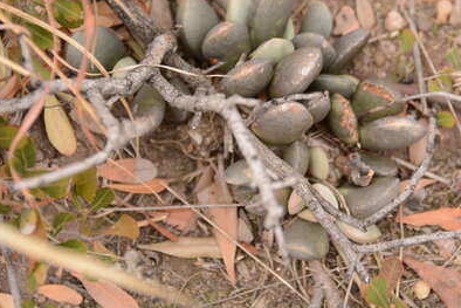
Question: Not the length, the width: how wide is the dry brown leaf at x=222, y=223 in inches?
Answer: 0.4 in

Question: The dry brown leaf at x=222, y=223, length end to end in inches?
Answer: 1.9 in

